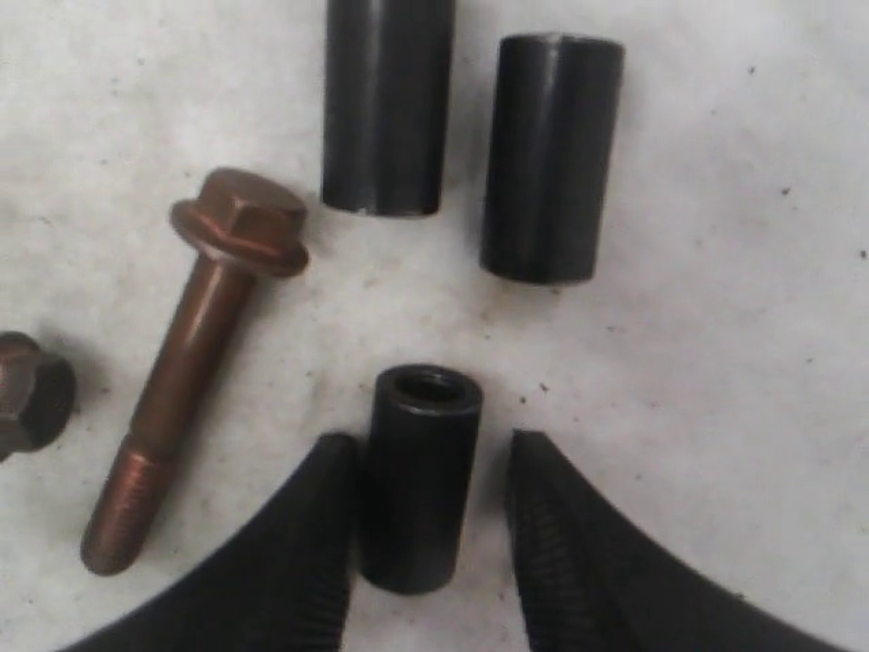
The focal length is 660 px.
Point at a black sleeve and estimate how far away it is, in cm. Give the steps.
Location: (421, 496)
Endpoints: (395, 593), (434, 365)
Apparent size = sqrt((434 - 395)^2 + (593 - 365)^2) = 231 px
Actual size: about 3.8 cm
Distance = focal length * actual size / apparent size = 660 * 3.8 / 231 = 10.9 cm
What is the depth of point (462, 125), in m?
0.10
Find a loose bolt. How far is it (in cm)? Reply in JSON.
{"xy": [204, 367], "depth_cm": 10.3}
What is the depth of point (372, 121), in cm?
8.9
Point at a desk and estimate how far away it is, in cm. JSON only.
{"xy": [718, 408], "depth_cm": 12.3}
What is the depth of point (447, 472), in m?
0.10
